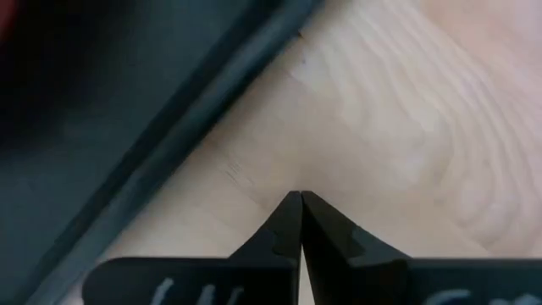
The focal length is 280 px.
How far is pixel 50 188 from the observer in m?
0.110

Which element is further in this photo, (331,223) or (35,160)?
(35,160)

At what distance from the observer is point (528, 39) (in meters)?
0.091

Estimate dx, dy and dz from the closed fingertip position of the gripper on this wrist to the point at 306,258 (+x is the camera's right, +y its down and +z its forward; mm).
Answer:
(1, 18, -15)

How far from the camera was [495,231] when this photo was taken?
0.099 meters

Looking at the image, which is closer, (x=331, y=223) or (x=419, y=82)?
(x=331, y=223)

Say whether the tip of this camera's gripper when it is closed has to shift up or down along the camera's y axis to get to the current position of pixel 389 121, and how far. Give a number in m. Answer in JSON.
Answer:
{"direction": "up", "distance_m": 0.030}

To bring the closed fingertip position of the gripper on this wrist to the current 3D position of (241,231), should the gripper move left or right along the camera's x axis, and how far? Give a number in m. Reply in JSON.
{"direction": "left", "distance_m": 0.022}

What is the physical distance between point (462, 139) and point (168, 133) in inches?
4.22

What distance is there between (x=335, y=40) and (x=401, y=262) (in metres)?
0.079

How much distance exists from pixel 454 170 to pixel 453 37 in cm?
4.7

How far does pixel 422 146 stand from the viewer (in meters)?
0.098

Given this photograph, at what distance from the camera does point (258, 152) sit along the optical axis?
0.332 ft

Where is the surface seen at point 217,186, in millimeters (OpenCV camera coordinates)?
(-21, 13, 105)

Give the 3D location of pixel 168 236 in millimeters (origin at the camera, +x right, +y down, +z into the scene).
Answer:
(-42, 34, 109)

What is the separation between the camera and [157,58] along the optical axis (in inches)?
3.90

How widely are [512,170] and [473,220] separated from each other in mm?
22

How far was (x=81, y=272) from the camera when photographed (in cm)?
11.3

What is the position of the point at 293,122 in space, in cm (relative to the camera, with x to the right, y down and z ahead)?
(0.8, -1.1, 9.9)

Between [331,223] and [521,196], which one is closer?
[331,223]

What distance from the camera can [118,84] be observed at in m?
0.102

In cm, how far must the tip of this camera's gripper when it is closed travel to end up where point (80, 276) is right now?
9.7

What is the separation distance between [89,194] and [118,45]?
5.9 centimetres

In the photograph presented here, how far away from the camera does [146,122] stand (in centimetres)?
10.3

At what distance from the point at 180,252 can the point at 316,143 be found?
2.74 inches
